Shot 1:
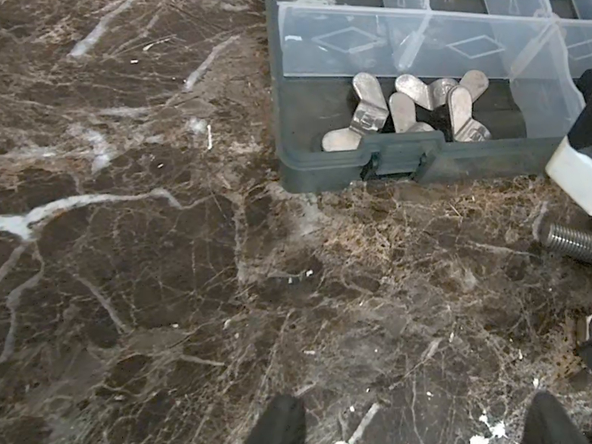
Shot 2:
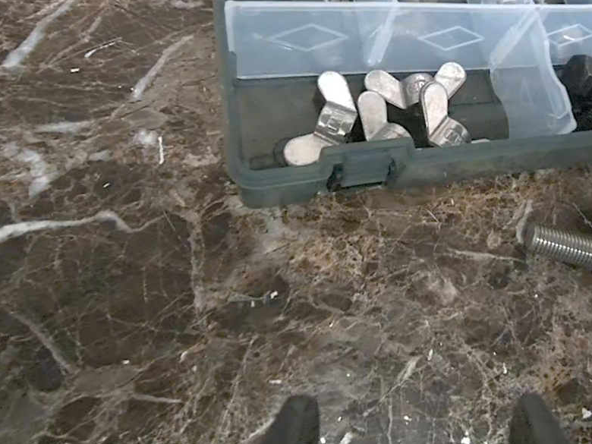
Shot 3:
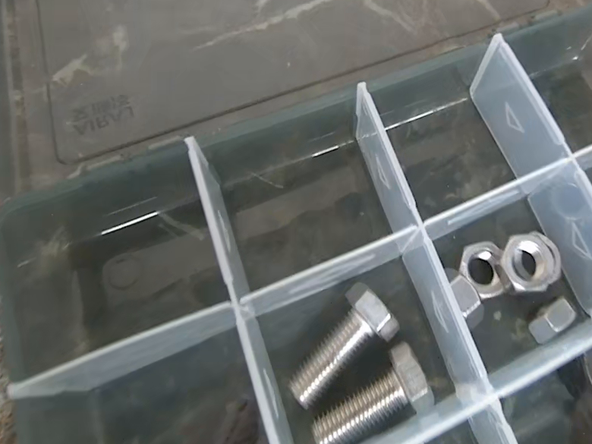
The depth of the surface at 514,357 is 235 mm.
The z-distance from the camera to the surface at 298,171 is 264 mm.
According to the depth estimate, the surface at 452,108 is 265 mm from the camera.
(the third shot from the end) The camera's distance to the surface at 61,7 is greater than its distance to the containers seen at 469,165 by 37 mm.
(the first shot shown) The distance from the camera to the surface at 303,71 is 270 mm.
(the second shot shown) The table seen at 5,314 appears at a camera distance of 229 mm.
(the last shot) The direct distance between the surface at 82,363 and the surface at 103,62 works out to 157 mm.
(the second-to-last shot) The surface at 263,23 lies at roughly 215 mm from the camera.
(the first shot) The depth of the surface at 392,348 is 244 mm.
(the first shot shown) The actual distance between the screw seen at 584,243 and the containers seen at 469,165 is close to 78 mm.
